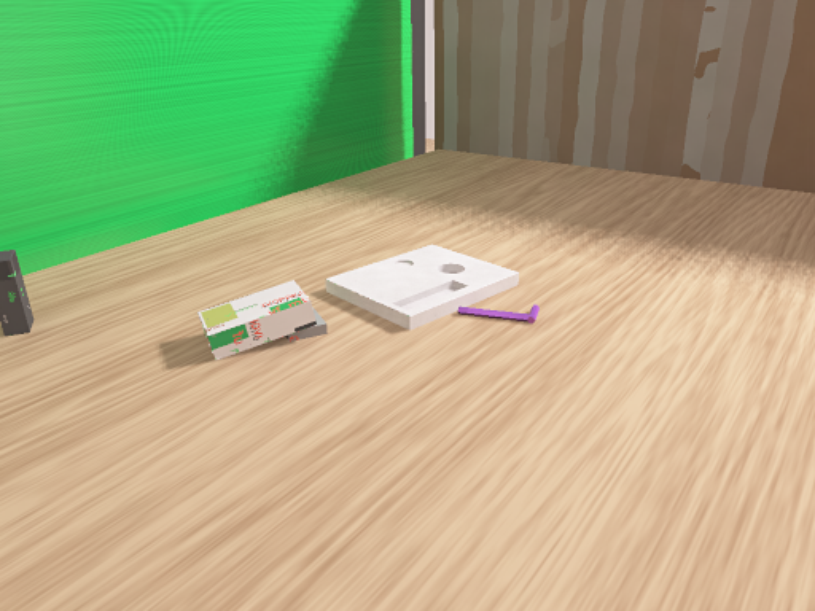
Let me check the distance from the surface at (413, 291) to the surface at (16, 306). 38.8 centimetres
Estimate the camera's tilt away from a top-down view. 66°
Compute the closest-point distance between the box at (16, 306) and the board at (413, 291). 29.8 centimetres
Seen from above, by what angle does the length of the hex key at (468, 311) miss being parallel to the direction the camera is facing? 72°
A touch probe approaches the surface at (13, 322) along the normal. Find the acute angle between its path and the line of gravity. 90°
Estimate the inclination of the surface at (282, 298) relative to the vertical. 81°
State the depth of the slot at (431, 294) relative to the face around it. 0.8 centimetres
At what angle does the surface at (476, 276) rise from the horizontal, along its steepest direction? 0°
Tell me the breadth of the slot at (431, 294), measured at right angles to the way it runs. 2.3 centimetres
